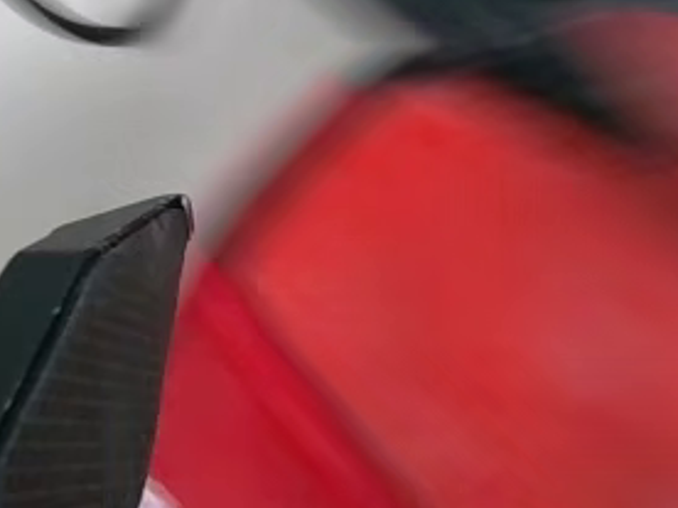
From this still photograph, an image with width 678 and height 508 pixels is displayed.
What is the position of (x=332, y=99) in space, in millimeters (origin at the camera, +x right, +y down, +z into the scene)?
(-1, -39, 243)

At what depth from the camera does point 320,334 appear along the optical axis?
0.225m

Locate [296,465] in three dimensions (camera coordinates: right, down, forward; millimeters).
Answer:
(-9, 44, 215)

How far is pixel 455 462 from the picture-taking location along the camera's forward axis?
0.691 ft

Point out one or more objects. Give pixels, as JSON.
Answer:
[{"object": "case", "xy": [610, 359]}]

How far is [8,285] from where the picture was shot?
3.05 inches

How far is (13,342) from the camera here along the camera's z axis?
0.071 m

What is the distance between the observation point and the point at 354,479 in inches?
8.35

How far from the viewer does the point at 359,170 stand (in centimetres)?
23.5

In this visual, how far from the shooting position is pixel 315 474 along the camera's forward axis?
21.3 cm

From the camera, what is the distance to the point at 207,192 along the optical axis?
248 mm
